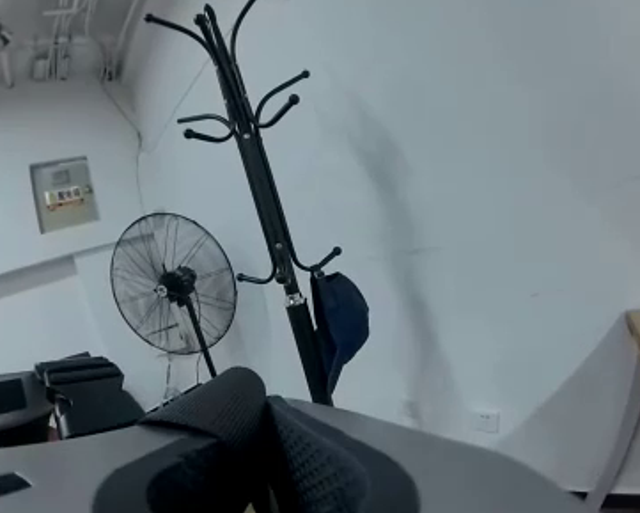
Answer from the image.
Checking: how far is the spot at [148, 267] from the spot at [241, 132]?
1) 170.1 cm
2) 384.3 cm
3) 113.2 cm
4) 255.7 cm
3

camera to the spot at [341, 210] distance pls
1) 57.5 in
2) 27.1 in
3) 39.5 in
3

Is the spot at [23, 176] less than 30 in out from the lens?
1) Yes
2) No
2

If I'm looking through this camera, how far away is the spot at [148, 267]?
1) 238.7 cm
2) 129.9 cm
2

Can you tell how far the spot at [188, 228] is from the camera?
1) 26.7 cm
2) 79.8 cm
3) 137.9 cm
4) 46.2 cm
3

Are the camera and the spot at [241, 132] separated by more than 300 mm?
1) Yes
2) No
1

